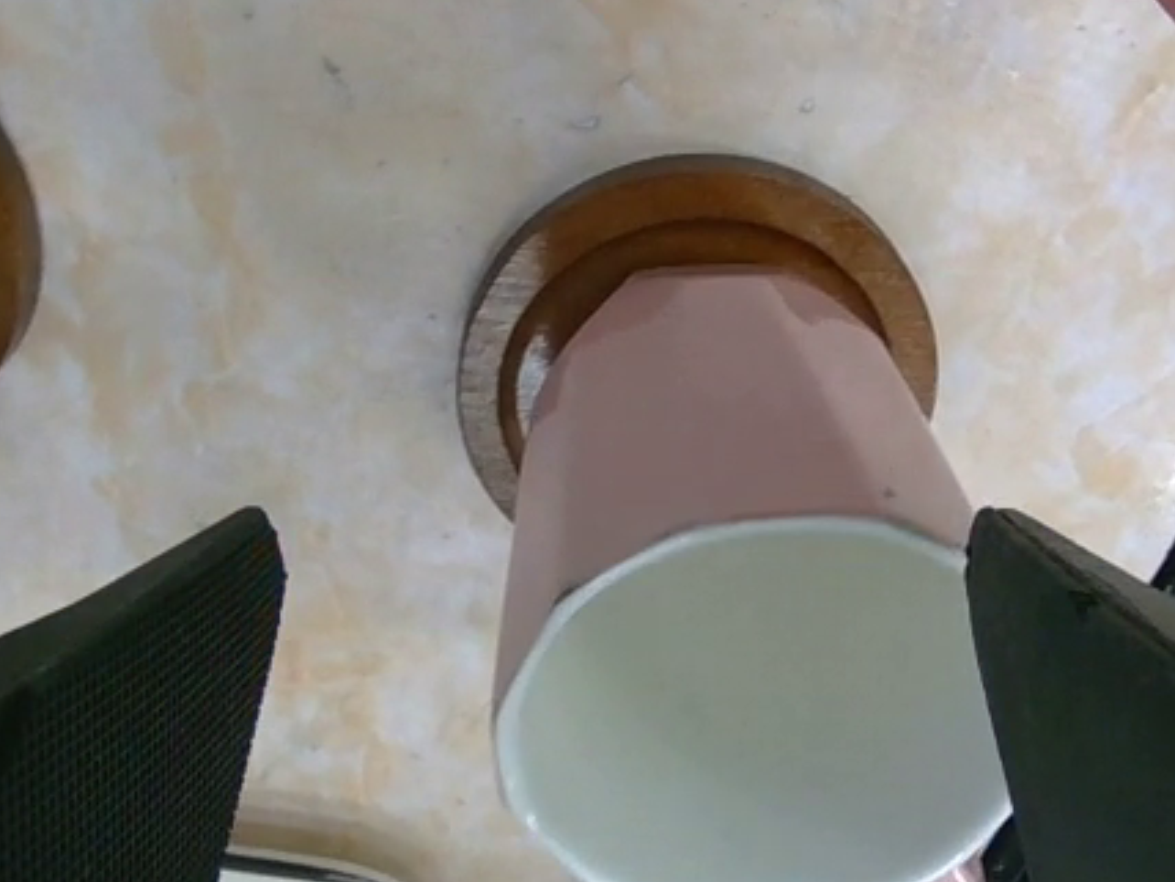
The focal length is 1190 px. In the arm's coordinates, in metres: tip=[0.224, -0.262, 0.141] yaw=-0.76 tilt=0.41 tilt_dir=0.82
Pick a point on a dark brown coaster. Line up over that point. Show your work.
Dark brown coaster: at (687, 210)
Spot straight below the gripper: (623, 496)
Offset right in the picture ≈ 0.013 m
Offset up in the picture ≈ 0.007 m
Picture right, in the arm's axes = (cos(yaw), sin(yaw)) = (cos(-0.76), sin(-0.76)) = (0.725, -0.689)
Picture up, in the arm's axes = (-sin(yaw), cos(yaw)) = (0.689, 0.725)
Move = offset right × picture right + offset up × picture up = 0.013 × (0.725, -0.689) + 0.007 × (0.689, 0.725) = (0.014, -0.004) m
Target = tip + move = (0.224, -0.262) + (0.014, -0.004) = (0.238, -0.266) m
Length of the move = √(0.014² + (-0.004)²) = 0.015 m
Lined up already (within 0.02 m)? 0.015 < 0.02, so yes
